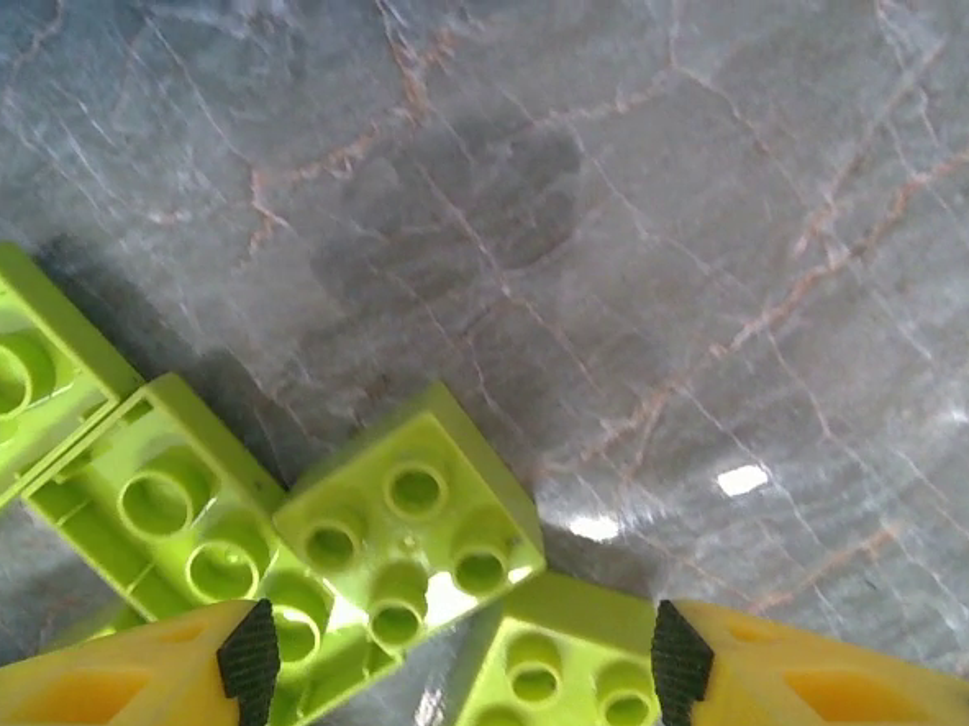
Query: With depth held fixed, what translation aligns the gripper with the square brick at (407, 533)?
Result: left by 0.009 m, then up by 0.006 m
Query: Looking down the gripper's axis, how far ahead of the tips is the square brick at (407, 533)?
Result: ~0.015 m
